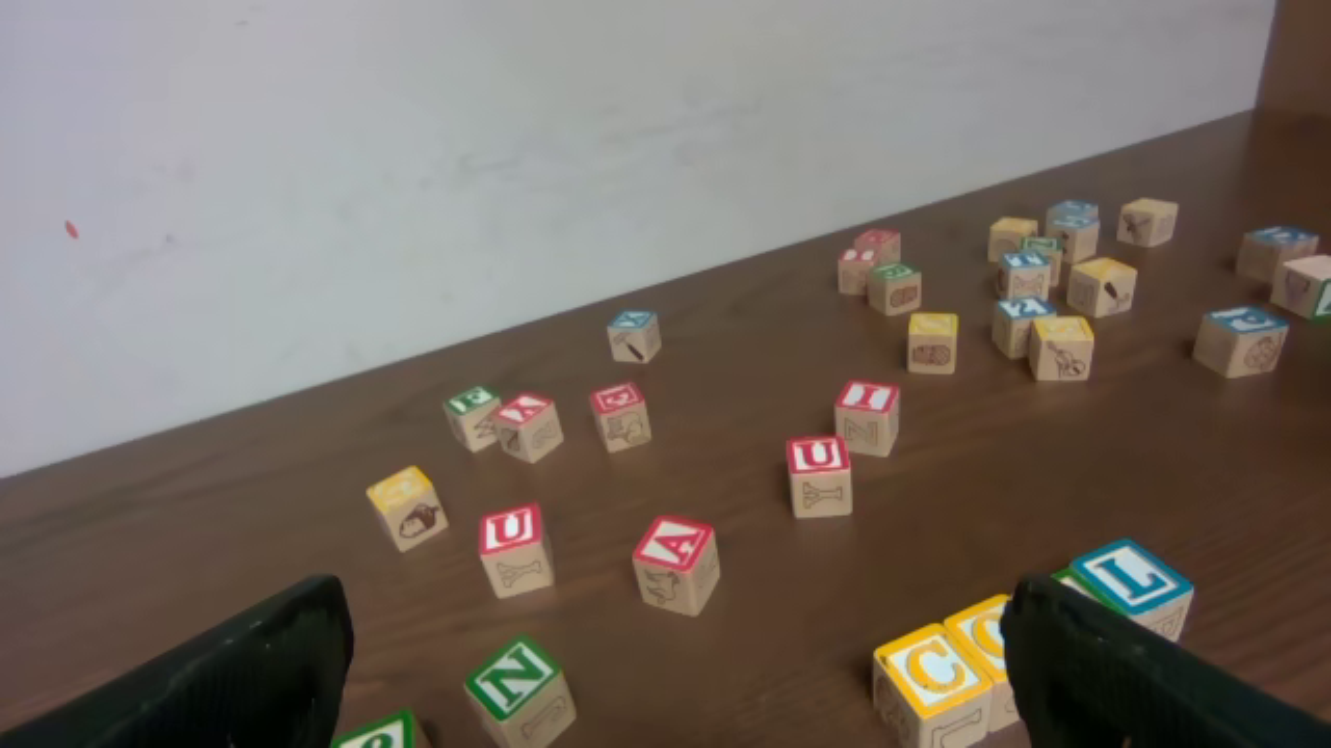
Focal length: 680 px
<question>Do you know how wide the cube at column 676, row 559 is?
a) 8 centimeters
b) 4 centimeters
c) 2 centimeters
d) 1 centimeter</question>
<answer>b)</answer>
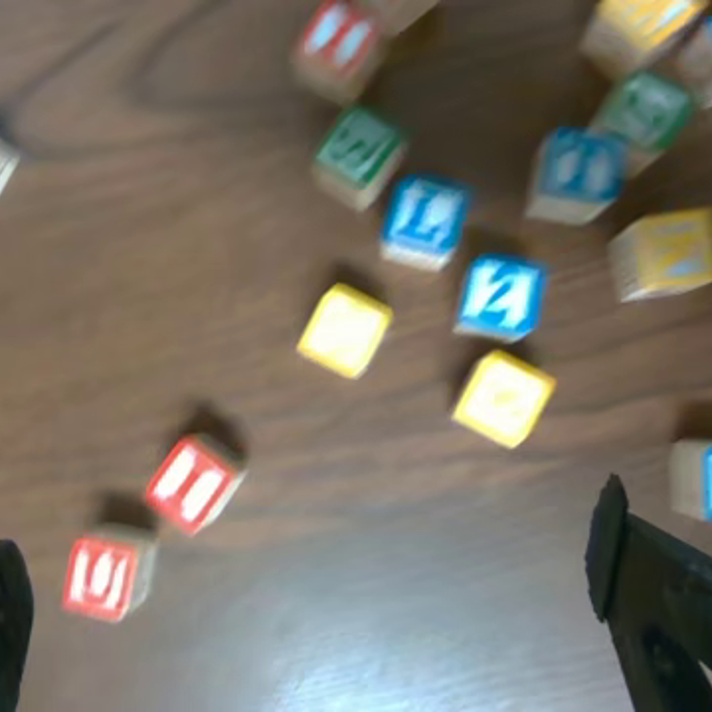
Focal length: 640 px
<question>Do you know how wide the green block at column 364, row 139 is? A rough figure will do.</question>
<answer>3 centimeters</answer>
